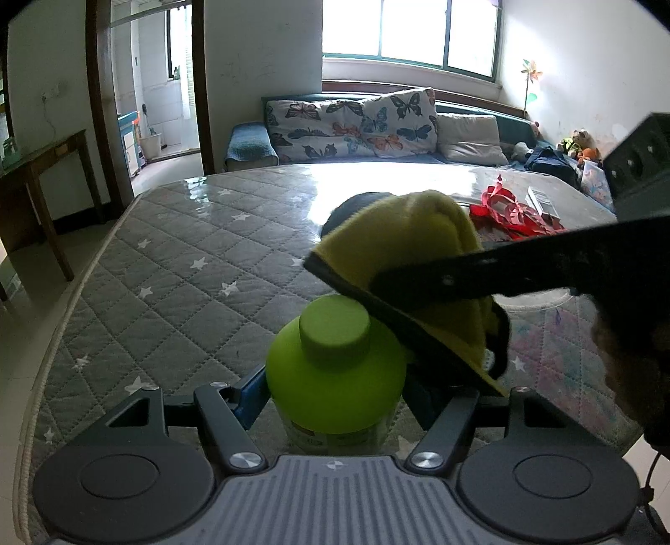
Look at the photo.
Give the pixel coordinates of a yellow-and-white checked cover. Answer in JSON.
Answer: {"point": null}
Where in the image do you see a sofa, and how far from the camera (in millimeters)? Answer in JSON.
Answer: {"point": [355, 125], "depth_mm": 1707}
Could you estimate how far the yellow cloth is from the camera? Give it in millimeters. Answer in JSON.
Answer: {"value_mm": 140}
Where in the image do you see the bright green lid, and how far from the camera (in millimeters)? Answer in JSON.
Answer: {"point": [335, 327], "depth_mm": 111}
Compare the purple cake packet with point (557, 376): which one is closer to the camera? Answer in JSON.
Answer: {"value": null}
